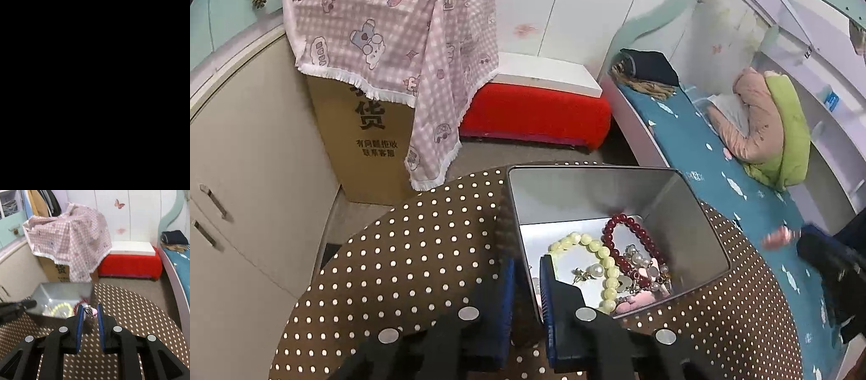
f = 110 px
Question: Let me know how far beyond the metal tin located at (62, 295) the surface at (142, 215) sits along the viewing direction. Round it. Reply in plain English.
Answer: By about 0.77 m.

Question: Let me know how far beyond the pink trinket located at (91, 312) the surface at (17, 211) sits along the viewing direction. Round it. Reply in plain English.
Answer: By about 0.58 m.

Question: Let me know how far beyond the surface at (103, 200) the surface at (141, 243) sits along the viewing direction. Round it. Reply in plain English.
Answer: By about 0.20 m.

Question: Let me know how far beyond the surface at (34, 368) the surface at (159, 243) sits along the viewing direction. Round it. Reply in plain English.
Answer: By about 1.12 m.

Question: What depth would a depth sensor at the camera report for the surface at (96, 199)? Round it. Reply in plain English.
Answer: Somewhere near 1.04 m.

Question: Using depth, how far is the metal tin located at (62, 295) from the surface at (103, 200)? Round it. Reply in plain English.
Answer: Somewhere around 1.31 m.

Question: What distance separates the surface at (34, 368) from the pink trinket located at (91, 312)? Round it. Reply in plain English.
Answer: The distance is about 0.09 m.

